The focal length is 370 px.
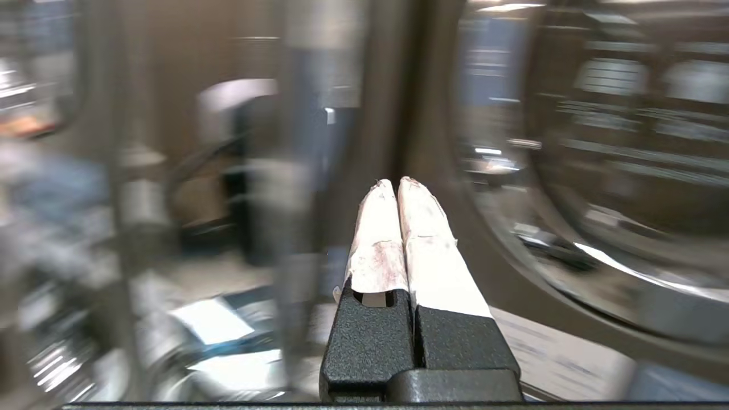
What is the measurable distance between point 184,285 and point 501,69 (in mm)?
760

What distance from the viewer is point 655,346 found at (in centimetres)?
41.9

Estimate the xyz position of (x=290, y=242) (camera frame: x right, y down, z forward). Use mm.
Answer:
(-138, 66, 666)

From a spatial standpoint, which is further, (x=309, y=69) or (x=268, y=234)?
(x=268, y=234)

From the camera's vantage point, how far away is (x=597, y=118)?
39.9 cm

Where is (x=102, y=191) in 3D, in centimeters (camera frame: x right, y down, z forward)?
(-64.3, -3.4, 89.4)

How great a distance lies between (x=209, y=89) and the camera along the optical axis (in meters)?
0.657

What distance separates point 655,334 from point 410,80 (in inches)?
16.40

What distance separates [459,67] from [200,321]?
749mm

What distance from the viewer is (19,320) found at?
129.7cm

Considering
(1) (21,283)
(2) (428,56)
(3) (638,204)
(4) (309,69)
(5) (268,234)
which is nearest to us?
(3) (638,204)

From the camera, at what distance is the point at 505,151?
0.445 m

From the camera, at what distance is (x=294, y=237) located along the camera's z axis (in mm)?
659

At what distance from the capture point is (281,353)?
2.458ft

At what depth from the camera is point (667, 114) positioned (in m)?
0.372

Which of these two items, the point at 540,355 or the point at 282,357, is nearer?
the point at 540,355

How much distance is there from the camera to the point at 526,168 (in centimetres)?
43.9

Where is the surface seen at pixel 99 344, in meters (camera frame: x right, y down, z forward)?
(-0.803, 0.417, 1.102)

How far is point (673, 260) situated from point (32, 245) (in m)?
1.504

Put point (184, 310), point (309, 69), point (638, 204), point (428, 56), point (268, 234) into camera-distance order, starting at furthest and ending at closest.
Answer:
point (184, 310) > point (268, 234) > point (309, 69) > point (428, 56) > point (638, 204)

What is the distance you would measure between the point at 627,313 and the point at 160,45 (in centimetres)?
83.8

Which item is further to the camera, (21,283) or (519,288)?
(21,283)

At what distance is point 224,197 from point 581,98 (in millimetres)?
599
